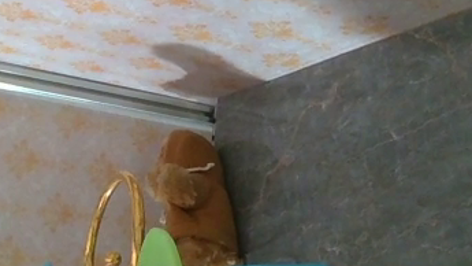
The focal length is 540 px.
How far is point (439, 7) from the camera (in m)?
0.48
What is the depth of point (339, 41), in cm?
58.4
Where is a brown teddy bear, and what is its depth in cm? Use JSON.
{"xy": [185, 180], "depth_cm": 69.0}
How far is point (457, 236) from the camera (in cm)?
44.1
